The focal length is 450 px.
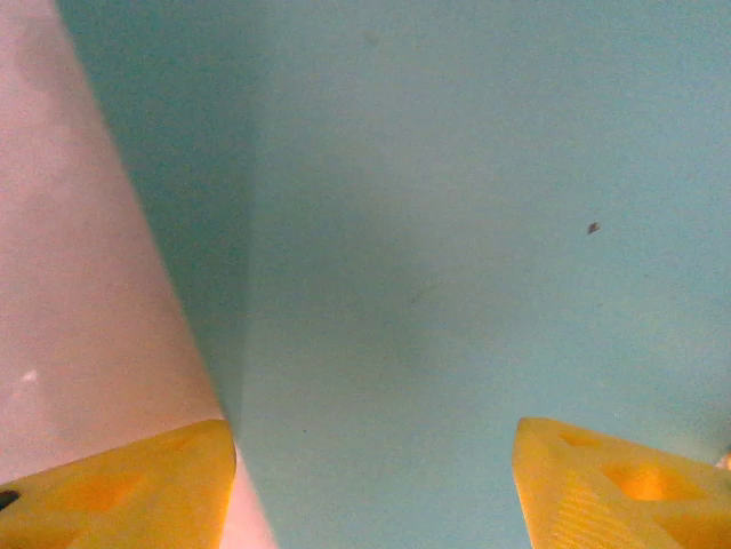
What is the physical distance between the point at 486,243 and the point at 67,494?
0.319 feet

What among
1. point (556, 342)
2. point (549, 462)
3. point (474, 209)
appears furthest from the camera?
point (556, 342)

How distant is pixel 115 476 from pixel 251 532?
5.6 cm

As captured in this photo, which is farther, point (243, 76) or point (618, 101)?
point (618, 101)

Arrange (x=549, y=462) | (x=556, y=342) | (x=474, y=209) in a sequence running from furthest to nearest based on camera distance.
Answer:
(x=556, y=342), (x=474, y=209), (x=549, y=462)

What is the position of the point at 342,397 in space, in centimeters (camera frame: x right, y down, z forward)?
(-0.6, 3.1, 11.2)

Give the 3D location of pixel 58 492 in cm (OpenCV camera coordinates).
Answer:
(-4.5, 3.2, 6.5)

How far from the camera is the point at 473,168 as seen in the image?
0.345ft

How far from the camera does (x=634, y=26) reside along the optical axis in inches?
4.34

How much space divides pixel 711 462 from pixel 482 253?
190mm

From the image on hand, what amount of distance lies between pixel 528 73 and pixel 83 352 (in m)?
0.111

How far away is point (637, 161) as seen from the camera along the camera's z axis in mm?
126

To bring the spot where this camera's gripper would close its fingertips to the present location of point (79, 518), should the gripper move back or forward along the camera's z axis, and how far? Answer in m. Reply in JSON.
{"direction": "back", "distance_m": 0.035}

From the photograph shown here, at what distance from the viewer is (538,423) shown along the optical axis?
85 millimetres

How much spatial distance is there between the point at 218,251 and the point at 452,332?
2.51 inches

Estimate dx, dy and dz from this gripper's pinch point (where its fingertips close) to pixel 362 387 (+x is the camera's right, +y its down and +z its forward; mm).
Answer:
(-2, -6, 20)

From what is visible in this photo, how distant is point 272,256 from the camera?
93mm

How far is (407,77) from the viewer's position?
0.092 metres

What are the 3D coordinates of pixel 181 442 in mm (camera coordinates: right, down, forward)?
(-34, 31, 81)

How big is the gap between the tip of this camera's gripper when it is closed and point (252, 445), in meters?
0.032

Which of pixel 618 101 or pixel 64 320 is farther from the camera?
pixel 618 101

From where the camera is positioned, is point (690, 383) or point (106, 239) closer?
point (106, 239)

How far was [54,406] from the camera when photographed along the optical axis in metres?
0.085

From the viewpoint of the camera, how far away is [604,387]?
15.6 cm

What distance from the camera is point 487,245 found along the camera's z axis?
4.50 inches

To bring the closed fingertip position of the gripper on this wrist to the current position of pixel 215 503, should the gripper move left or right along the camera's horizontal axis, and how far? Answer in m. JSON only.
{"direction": "left", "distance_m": 0.030}

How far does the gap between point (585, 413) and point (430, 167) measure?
0.111m
